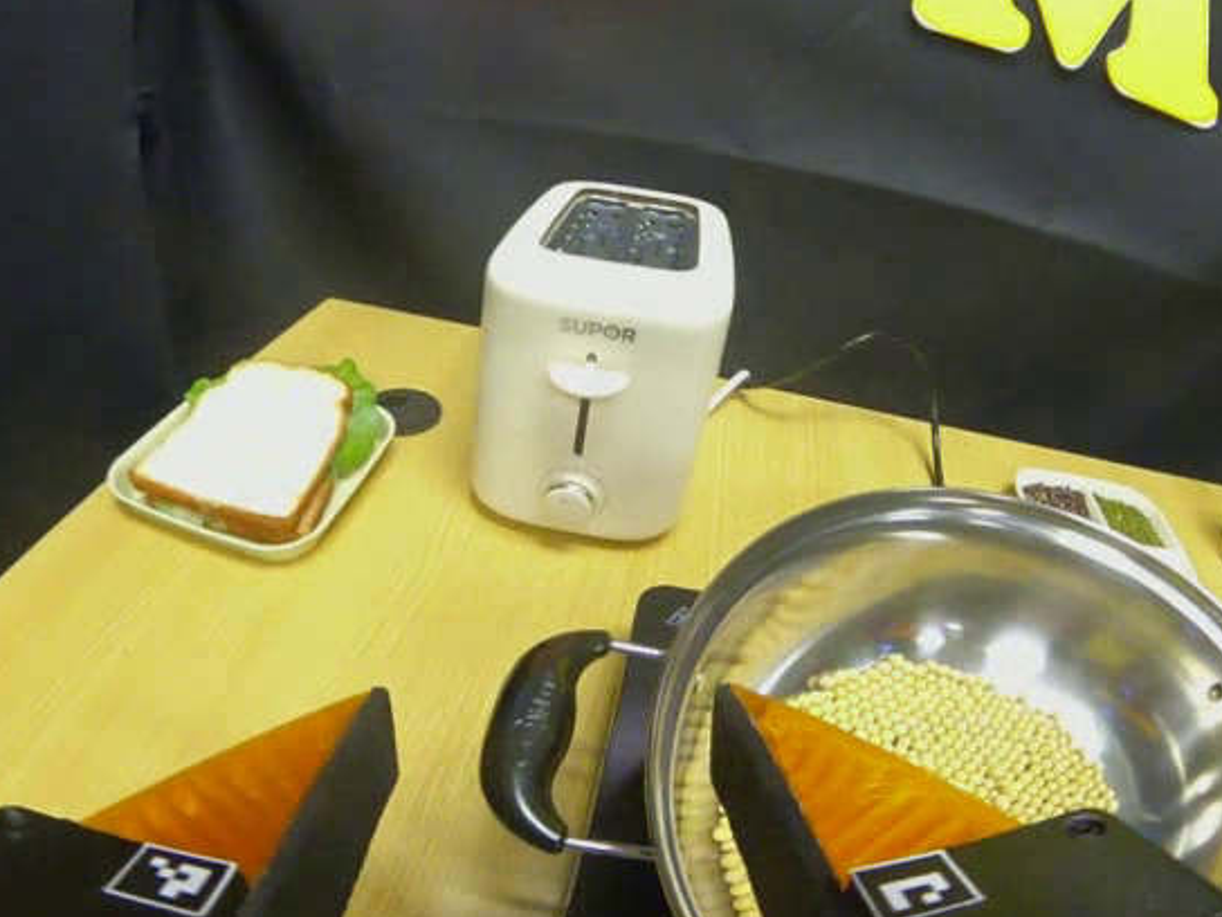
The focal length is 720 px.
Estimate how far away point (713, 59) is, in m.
0.504
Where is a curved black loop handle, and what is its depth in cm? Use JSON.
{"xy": [531, 722], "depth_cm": 14.8}
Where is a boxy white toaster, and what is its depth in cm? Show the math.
Location: (612, 268)
Endpoints: (482, 341), (717, 378)
Size in pixels = sqrt((717 - 482)^2 + (378 - 341)^2) = 238 px
Physical size ≈ 10.5 cm
Depth = focal length * physical size / size in pixels = 720 * 10.5 / 238 = 31.8 cm
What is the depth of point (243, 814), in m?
0.087
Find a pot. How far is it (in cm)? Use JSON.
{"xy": [951, 576], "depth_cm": 24.0}
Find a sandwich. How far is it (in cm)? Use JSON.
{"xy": [281, 425], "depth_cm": 35.3}
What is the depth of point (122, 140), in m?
0.521
